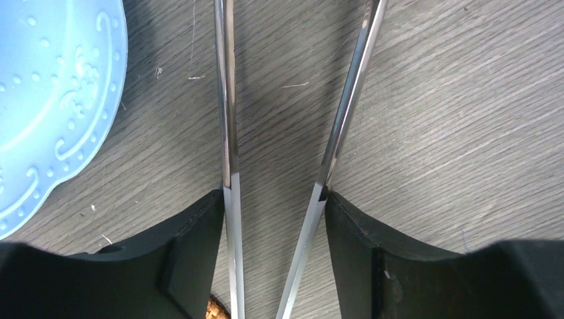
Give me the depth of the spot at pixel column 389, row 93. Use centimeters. Close to 13.3 cm.
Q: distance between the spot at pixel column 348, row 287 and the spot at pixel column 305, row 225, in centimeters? Just about 5.6 cm.
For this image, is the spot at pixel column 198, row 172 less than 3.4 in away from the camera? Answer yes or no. No
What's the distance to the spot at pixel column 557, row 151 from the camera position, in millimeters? That's 137 mm.
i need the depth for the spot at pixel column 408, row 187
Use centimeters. It's roughly 14.6 cm from the lens.
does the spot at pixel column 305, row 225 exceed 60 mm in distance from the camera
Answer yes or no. Yes
